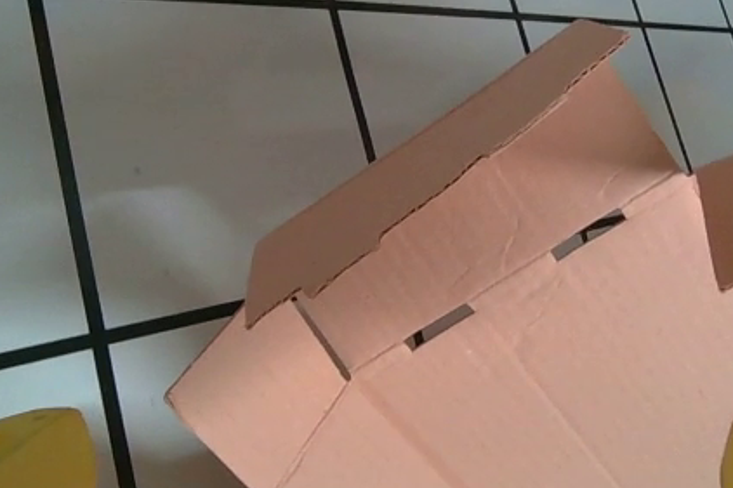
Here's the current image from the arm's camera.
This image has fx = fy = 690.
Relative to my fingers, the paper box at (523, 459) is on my right.
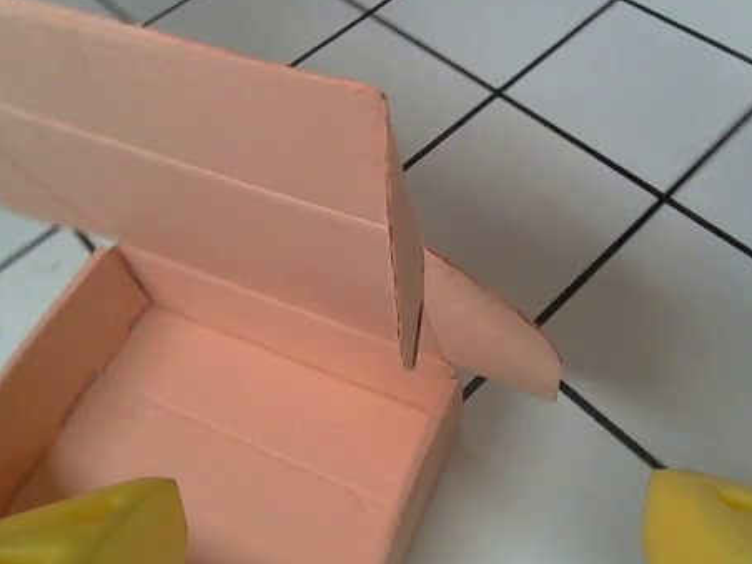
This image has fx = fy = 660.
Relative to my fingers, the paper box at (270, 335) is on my left.
